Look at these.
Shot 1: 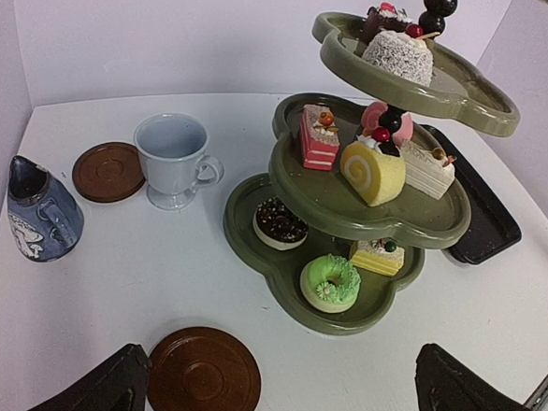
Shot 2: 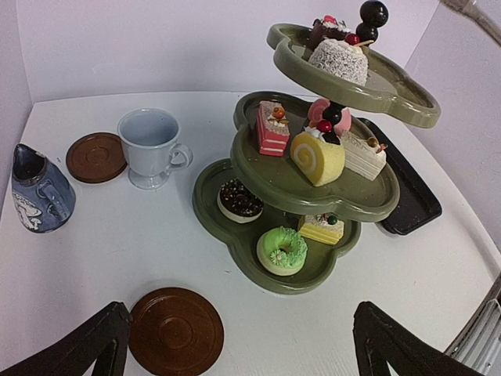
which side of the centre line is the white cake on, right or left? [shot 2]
right
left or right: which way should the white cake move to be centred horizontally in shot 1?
left
